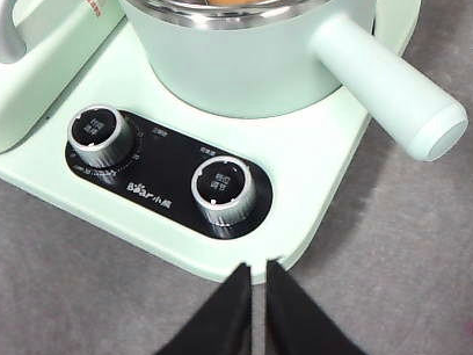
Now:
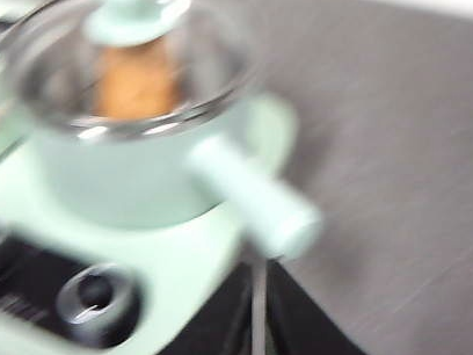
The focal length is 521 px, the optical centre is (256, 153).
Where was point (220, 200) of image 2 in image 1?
[341, 83]
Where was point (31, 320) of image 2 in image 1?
[156, 210]
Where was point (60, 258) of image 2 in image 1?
[179, 148]
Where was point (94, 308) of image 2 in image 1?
[214, 202]
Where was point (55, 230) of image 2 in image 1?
[169, 118]
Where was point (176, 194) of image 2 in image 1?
[294, 81]
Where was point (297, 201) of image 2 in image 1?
[440, 93]
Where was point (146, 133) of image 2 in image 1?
[258, 18]
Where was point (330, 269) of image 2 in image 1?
[462, 156]
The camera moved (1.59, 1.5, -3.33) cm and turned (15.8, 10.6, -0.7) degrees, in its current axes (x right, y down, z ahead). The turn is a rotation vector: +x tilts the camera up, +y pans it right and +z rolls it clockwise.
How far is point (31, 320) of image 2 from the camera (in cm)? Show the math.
Same point in image 1: (156, 210)
Lens distortion: small
Corrected for the turn = (156, 210) rotated by (-15.8, -10.6, 0.7) degrees = (37, 370)
Shift in y = 370 - 320 = 50 px
Pixels from centre = 370 - 153 = 217 px
Depth = (focal length * move down - pixels from centre * move ahead) / shift = (521 * 1.5 - 217 * (-3.33)) / 50 = (781.5 - (-722.61)) / 50 = 1504.11 / 50 = 30.1 cm
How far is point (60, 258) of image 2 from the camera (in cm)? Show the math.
Same point in image 1: (179, 148)
Lens distortion: small
Corrected for the turn = (179, 148) rotated by (-15.8, -10.6, 0.7) degrees = (70, 297)
Shift in y = 297 - 258 = 39 px
Pixels from centre = 297 - 153 = 144 px
Depth = (focal length * move down - pixels from centre * move ahead) / shift = (521 * 1.5 - 144 * (-3.33)) / 39 = (781.5 - (-479.52)) / 39 = 1261.02 / 39 = 32.3 cm
